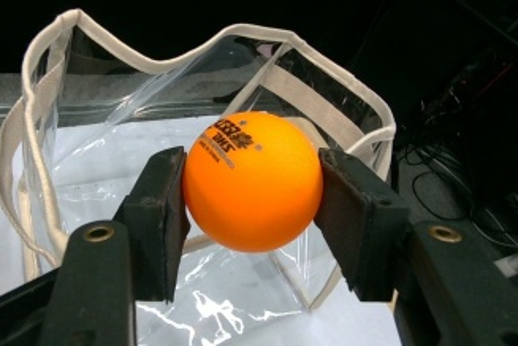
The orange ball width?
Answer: 31 mm
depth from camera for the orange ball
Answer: 69 mm
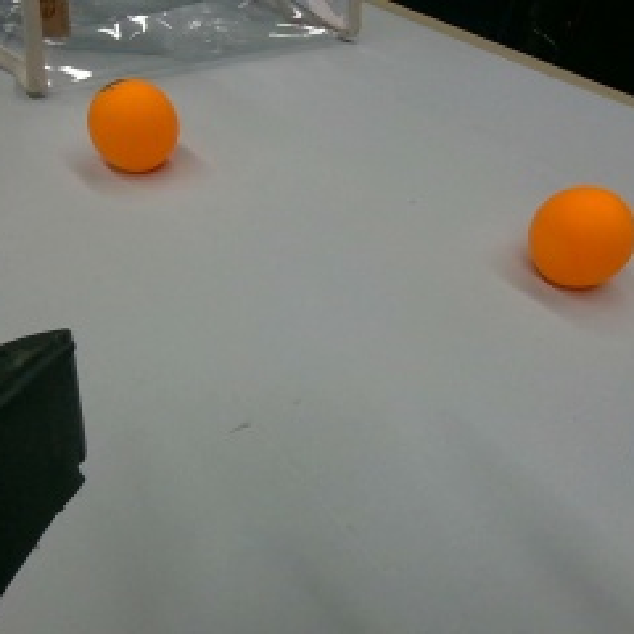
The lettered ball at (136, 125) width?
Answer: 38 mm
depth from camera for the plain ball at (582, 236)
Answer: 216 mm
